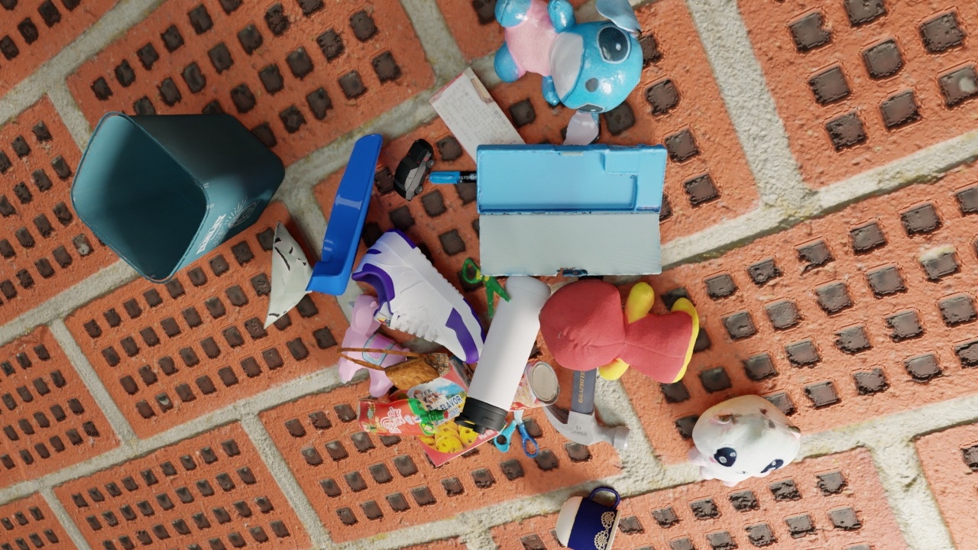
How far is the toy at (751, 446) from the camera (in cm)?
98.5
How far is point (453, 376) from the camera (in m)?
1.124
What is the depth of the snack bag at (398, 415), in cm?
112.9
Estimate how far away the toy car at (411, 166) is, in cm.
101.7
